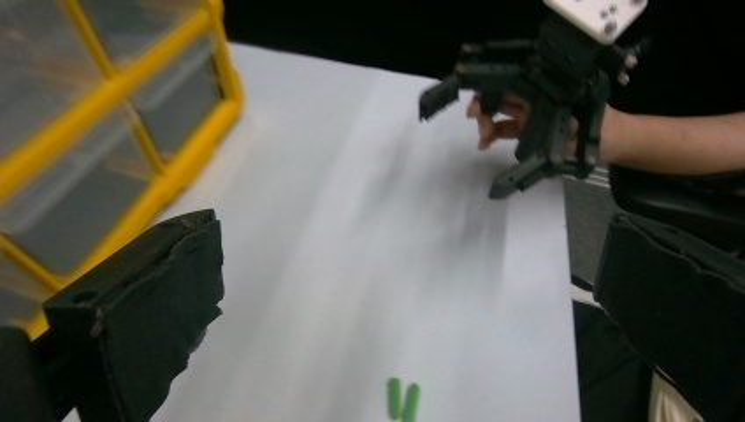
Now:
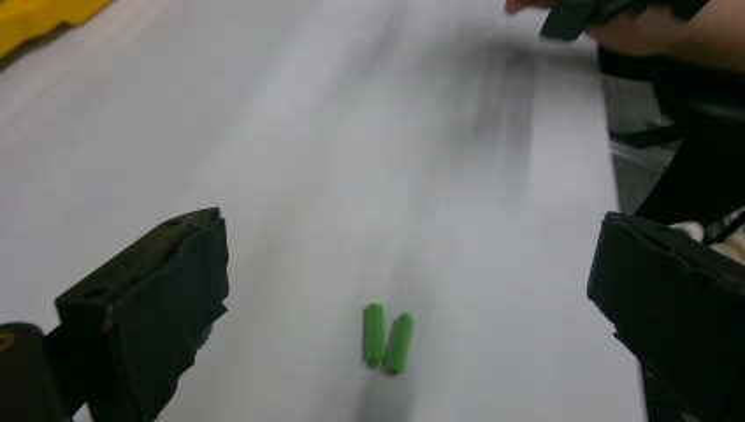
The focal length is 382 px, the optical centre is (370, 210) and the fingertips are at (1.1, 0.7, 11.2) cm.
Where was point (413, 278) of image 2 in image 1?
[412, 348]
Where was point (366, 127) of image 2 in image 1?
[383, 240]
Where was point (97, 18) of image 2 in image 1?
[201, 179]
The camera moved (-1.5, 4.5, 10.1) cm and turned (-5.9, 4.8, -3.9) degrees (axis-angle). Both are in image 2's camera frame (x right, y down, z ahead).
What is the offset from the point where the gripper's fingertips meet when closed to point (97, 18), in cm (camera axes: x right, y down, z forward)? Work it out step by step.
Match in image 1: (201, 179)
Lens distortion: small
Without the rotation = (201, 179) rotated by (5.9, -4.8, 3.9) degrees = (162, 123)
Disparity in y = 123 − 18 = 105 px
Pixels from centre = 123 − 210 = -87 px
Depth = (focal length × move down − pixels from centre × move ahead) / disparity = (382 × 4.5 − (-87) × 10.1) / 105 = (1719 − (-878.7)) / 105 = 2597.7 / 105 = 24.7 cm
Right of the camera ≈ -17.9 cm
Down from the camera ≈ -12.5 cm
From the fingertips = (right, down, depth) − fingertips = (-17.9, -12.5, 24.7) − (1.1, 0.7, 11.2) = (-19.0, -13.2, 13.5) cm
Between the fingers? no
